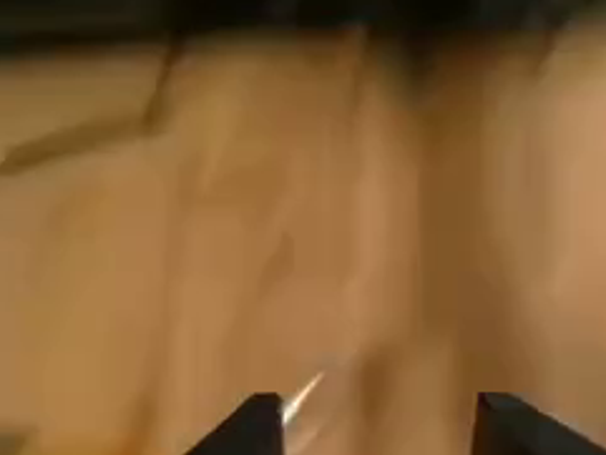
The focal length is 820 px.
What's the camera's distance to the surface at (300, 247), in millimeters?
417 mm
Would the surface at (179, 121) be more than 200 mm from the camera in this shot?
yes
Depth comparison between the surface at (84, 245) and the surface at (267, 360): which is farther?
the surface at (84, 245)
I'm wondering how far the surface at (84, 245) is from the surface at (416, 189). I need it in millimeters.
179 mm
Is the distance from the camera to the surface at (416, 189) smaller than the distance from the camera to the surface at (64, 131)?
yes
